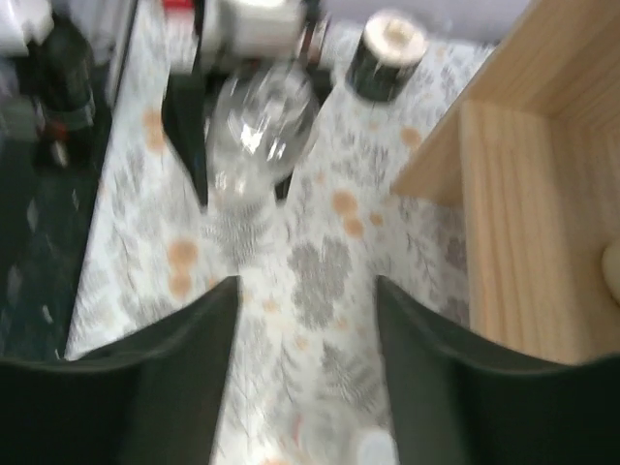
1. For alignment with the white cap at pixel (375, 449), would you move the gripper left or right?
Right
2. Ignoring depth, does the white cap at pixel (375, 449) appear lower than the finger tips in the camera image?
Yes
